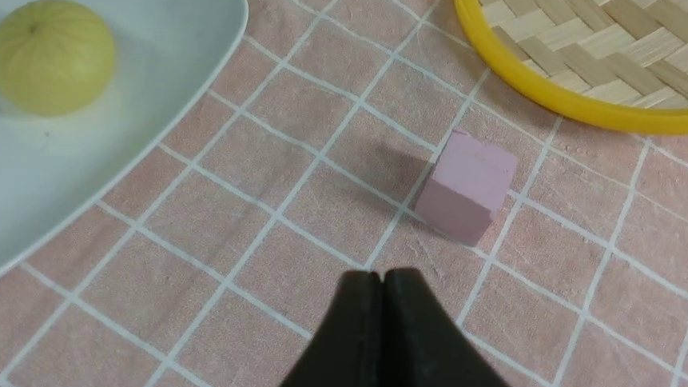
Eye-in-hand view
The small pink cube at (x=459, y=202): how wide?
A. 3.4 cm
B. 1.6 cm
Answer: A. 3.4 cm
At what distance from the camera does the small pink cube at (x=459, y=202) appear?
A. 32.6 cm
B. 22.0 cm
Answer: A. 32.6 cm
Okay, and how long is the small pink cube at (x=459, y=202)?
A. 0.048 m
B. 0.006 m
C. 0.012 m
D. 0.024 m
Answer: A. 0.048 m
